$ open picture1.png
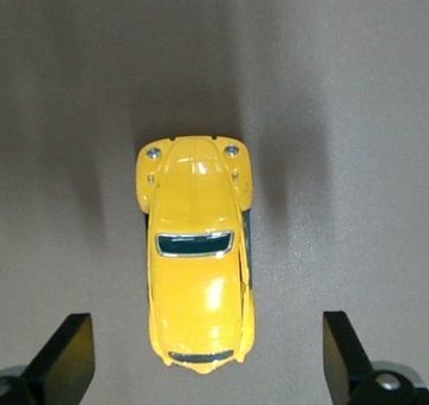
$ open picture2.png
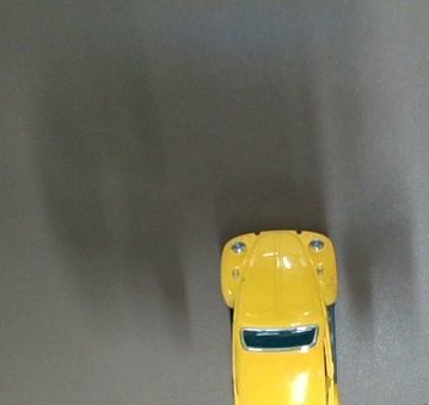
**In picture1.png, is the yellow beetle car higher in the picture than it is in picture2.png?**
yes

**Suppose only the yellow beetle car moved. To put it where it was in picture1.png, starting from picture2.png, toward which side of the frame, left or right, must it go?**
left

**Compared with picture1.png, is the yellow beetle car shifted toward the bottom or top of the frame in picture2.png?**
bottom

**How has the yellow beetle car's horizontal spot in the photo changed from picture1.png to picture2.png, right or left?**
right

